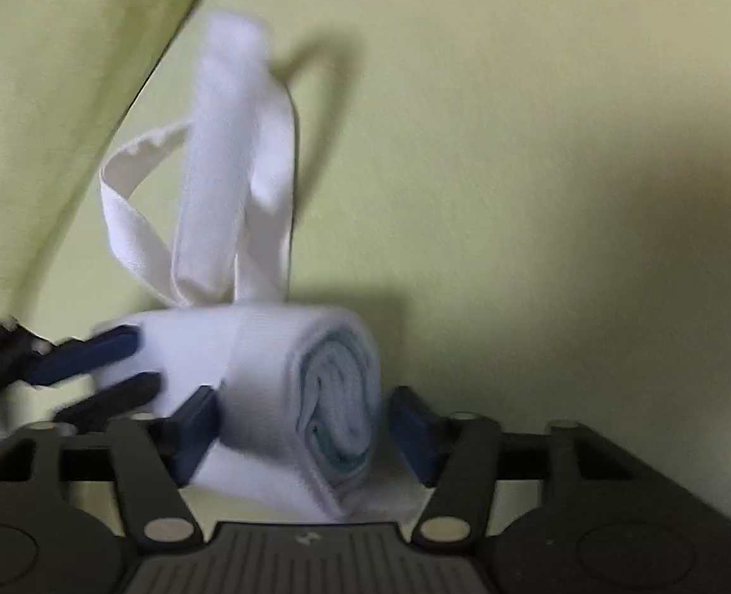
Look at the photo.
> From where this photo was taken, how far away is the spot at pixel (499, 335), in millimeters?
160 millimeters
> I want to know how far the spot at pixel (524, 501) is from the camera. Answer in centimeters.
12.8 centimeters
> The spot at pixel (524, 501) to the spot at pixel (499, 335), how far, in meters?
0.057 meters
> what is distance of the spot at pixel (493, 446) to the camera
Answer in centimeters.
8.6 centimeters
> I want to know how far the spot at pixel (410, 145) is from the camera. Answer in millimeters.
200 millimeters
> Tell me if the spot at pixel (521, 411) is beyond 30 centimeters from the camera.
no
